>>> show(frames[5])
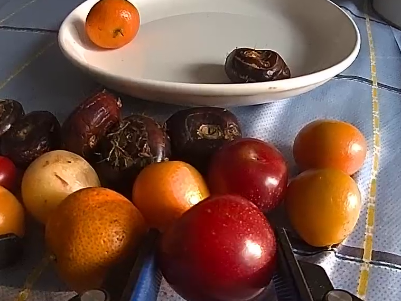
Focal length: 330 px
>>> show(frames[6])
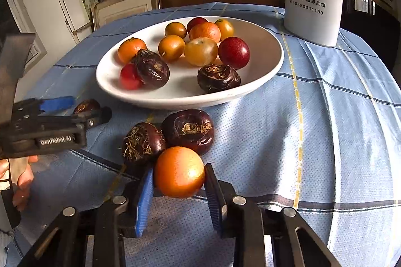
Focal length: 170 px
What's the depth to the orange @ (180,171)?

0.103 m

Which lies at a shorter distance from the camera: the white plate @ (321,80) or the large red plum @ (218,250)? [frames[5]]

the large red plum

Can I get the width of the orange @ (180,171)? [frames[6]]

0.033 m

